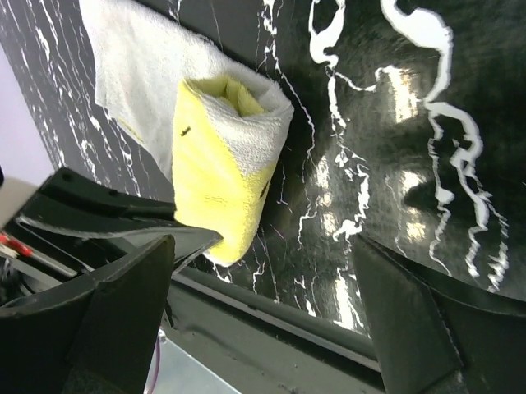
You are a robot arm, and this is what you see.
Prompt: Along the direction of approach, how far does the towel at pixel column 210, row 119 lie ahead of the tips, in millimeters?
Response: 54 mm

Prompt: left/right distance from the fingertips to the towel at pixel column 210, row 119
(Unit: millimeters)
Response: 26 mm to the left

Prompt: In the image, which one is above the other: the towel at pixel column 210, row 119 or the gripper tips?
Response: the towel at pixel column 210, row 119

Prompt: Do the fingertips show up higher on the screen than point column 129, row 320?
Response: yes

